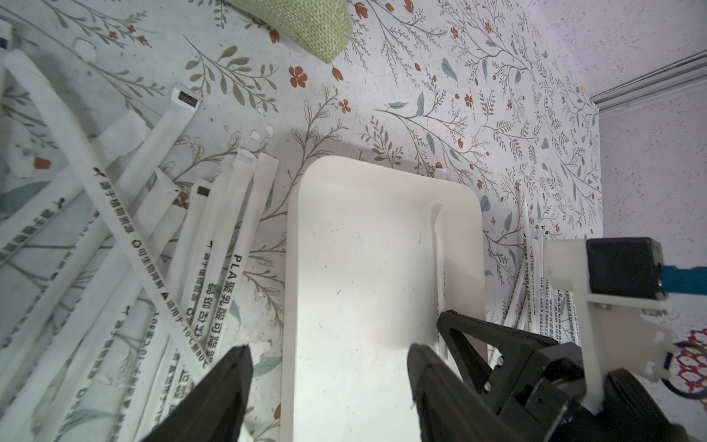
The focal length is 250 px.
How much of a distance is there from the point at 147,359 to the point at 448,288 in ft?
0.772

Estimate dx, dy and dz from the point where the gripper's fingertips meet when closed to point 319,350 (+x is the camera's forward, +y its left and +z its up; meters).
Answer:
(0.080, 0.013, -0.037)

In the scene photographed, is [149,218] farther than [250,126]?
No

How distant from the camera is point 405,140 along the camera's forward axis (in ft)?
0.808

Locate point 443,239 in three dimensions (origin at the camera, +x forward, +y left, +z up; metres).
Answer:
(0.246, -0.106, -0.019)

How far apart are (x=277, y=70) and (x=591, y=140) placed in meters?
0.724

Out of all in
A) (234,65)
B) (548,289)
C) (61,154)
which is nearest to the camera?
(61,154)

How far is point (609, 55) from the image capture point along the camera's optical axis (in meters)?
0.523

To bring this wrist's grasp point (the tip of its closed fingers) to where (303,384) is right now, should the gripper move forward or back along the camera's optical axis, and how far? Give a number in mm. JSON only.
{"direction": "forward", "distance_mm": 73}

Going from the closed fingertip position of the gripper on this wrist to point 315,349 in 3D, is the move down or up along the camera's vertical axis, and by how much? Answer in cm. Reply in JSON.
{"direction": "down", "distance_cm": 3.6}

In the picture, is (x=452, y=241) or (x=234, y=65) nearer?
(x=234, y=65)

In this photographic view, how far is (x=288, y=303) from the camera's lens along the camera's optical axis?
0.528 ft

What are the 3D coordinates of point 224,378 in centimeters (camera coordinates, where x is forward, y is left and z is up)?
(7.5, 3.4, -4.5)

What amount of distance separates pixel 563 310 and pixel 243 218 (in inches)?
19.22

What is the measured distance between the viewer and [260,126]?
174 millimetres

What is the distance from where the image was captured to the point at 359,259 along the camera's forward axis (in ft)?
0.652

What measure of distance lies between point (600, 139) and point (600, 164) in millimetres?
63

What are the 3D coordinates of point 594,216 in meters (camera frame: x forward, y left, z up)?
(0.521, -0.545, 0.006)

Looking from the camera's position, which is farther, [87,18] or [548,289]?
[548,289]

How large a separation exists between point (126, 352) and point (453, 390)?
0.499ft

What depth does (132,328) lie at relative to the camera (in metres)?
0.128

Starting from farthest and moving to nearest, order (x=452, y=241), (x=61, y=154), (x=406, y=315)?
1. (x=452, y=241)
2. (x=406, y=315)
3. (x=61, y=154)

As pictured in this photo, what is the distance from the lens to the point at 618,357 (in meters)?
0.132

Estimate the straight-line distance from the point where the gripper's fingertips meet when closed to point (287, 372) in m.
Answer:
0.083

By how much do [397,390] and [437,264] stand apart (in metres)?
0.108

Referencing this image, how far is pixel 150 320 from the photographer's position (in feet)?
0.433

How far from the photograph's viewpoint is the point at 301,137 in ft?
0.623
